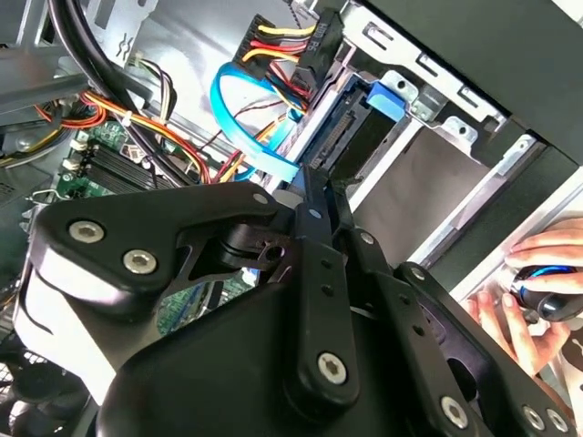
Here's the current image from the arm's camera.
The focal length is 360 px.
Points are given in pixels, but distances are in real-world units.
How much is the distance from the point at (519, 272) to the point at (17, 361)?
19.3 inches.

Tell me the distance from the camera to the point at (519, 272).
14.5 inches.

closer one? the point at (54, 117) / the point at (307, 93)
The point at (307, 93).

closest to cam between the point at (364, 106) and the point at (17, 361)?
The point at (364, 106).

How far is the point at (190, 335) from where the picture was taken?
2.6 inches.

